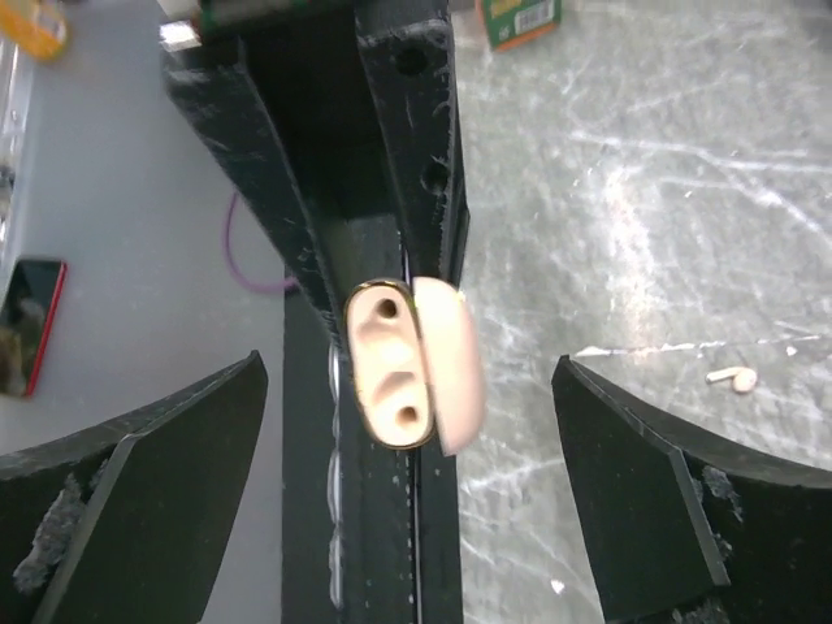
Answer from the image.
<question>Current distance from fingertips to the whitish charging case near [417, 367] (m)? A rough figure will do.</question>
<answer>0.01 m</answer>
